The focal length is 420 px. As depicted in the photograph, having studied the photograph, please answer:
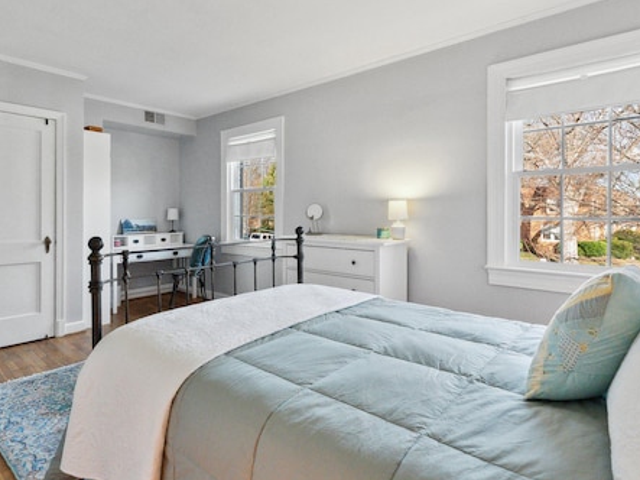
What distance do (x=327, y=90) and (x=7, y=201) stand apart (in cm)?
306

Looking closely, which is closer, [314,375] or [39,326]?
[314,375]

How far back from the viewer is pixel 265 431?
1016 mm

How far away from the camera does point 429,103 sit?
3.46 meters

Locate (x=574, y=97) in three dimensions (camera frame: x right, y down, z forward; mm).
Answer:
(1632, -931, 2867)

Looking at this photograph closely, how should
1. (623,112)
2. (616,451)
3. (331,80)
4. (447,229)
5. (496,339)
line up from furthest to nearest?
(331,80) > (447,229) > (623,112) > (496,339) > (616,451)

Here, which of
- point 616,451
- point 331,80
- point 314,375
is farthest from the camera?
point 331,80

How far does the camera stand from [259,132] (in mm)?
4713

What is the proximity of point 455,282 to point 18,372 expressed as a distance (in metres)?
3.35

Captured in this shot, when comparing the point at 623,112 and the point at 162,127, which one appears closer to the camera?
the point at 623,112

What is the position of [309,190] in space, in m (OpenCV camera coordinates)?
(-0.12, -0.52, 4.35)

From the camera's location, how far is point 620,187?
2.88m

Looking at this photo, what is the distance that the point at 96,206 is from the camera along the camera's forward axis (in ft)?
13.1

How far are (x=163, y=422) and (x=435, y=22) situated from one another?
2.97 metres

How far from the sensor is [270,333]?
5.18 ft

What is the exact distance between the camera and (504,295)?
10.5 ft

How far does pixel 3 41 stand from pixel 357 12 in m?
2.65

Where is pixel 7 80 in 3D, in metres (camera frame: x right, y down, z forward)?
(-2.64, -1.35, 3.22)

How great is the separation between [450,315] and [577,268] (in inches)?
62.5

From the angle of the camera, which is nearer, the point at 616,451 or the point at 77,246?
the point at 616,451

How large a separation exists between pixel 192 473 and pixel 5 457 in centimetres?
144

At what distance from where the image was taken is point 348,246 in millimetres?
3468

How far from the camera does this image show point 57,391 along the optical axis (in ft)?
8.44
